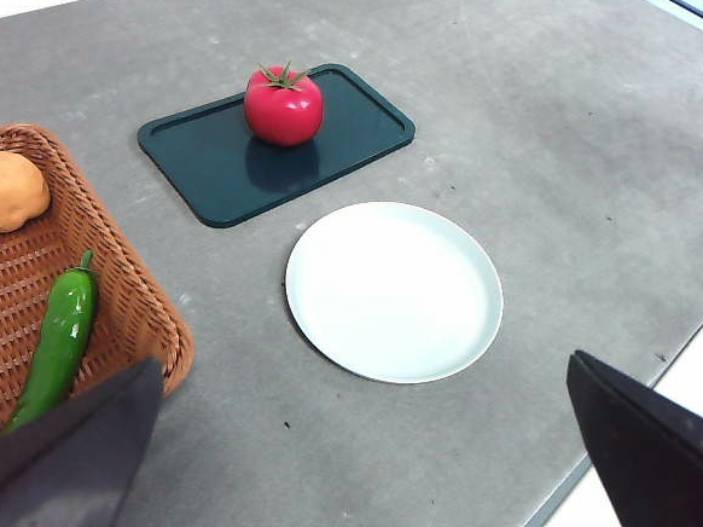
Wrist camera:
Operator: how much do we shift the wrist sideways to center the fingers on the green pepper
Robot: Left 21.1 centimetres
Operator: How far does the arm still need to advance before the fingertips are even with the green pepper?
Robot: Roughly 21.9 centimetres
